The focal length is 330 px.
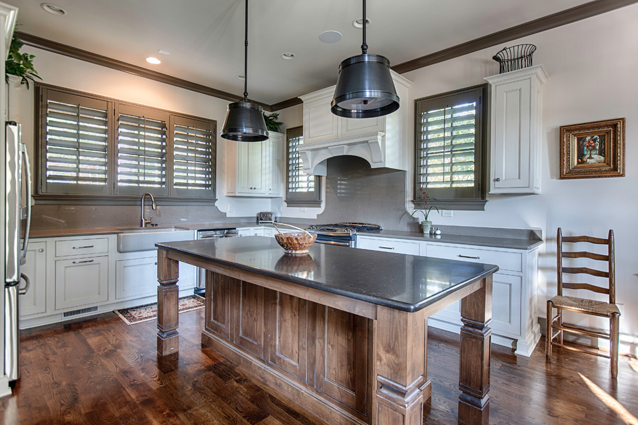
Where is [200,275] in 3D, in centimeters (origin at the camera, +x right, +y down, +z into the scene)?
(-160, 86, 443)

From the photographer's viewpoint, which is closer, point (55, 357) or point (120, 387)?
point (120, 387)

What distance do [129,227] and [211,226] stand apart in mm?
988

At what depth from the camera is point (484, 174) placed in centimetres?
339

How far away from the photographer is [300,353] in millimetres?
2029

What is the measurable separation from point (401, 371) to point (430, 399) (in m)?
1.19

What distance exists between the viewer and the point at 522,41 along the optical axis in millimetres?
3211

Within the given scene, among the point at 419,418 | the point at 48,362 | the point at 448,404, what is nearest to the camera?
the point at 419,418

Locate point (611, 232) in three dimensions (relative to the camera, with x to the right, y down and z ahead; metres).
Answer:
(2.32, 0.16, 2.60)

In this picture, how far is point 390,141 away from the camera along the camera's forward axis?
12.3 ft

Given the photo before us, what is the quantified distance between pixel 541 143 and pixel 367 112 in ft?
6.66

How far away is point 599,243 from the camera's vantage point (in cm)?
268

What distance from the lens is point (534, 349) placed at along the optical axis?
2.83m

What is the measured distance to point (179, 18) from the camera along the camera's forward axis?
3.12 meters

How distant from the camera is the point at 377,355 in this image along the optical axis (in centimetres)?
126

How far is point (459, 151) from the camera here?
3559mm

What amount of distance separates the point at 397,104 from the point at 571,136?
81.6 inches

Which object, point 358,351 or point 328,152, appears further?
point 328,152

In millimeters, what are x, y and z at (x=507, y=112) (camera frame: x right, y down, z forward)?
(1746, -928, 3037)

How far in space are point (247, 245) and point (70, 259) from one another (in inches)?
84.0

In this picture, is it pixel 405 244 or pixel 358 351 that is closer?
pixel 358 351

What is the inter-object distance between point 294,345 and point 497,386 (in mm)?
1432

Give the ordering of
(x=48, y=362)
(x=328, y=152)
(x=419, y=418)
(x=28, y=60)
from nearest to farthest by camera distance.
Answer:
(x=419, y=418) → (x=48, y=362) → (x=28, y=60) → (x=328, y=152)
